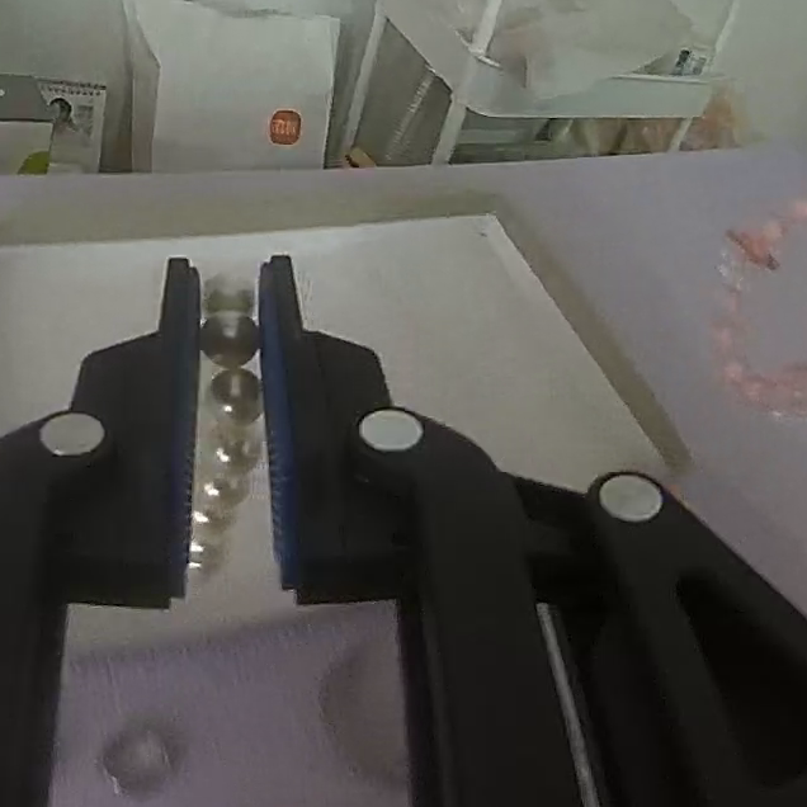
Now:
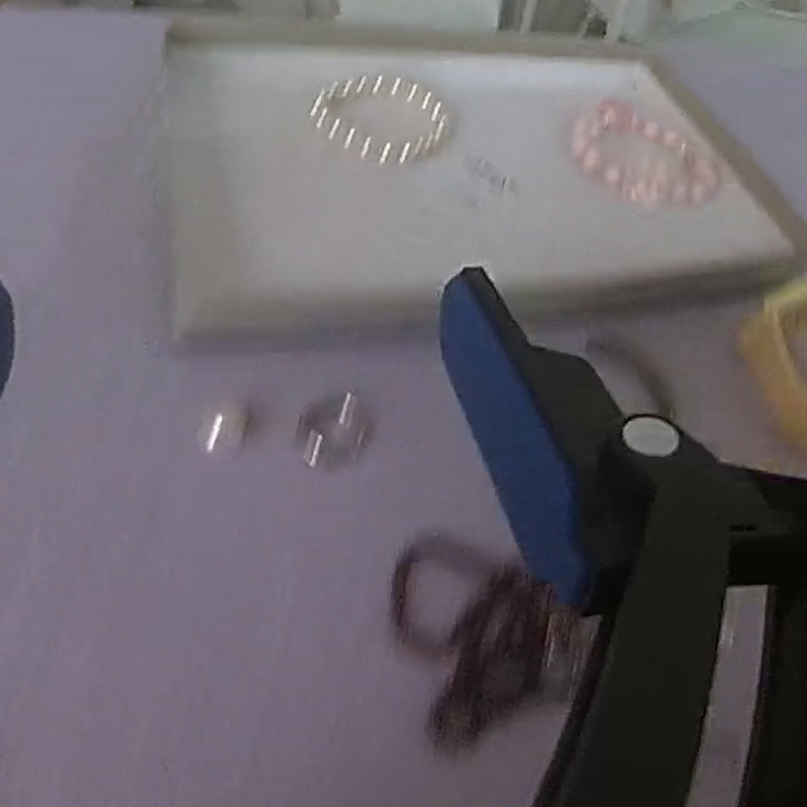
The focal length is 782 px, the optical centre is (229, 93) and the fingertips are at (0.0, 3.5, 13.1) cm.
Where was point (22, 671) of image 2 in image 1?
out of view
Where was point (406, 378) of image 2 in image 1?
[214, 693]
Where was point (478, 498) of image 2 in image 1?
out of view
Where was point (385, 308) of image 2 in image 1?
[182, 630]
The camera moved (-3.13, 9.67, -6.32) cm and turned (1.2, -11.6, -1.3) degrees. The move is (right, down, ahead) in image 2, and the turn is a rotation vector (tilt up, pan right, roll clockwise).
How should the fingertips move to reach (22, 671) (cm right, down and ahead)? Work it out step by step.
In image 1: out of view, so can't triangulate
Depth ≈ 15.7 cm
Right of the camera ≈ -5.4 cm
Down from the camera ≈ 15.1 cm
From the fingertips = (right, down, depth) − fingertips = (-5.4, 15.1, 15.7) − (0.0, 3.5, 13.1) = (-5.4, 11.6, 2.6) cm
Between the fingers? no
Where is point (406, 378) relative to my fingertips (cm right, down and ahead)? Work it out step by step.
In image 1: (214, 693)
Lens distortion: too large to triangulate
Depth ≈ 25.5 cm
Right of the camera ≈ 6.2 cm
Down from the camera ≈ 10.0 cm
From the fingertips = (right, down, depth) − fingertips = (6.2, 10.0, 25.5) − (0.0, 3.5, 13.1) = (6.2, 6.5, 12.4) cm
Between the fingers? no
